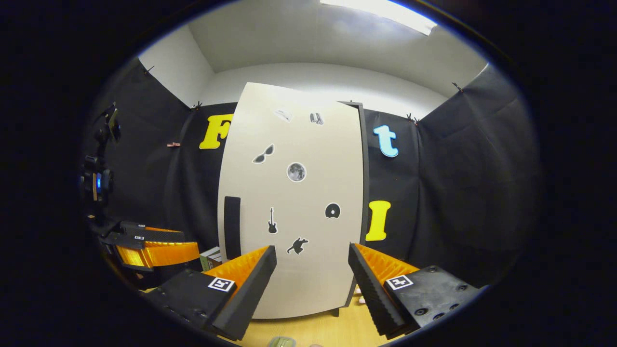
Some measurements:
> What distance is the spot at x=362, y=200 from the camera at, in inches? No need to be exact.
15 in
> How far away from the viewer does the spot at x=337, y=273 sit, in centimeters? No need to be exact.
34 cm
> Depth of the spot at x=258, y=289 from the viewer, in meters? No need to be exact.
0.08 m
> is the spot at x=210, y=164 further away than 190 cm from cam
Nope
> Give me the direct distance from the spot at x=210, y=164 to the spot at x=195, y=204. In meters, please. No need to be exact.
0.33 m
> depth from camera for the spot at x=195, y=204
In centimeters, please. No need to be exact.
81 cm
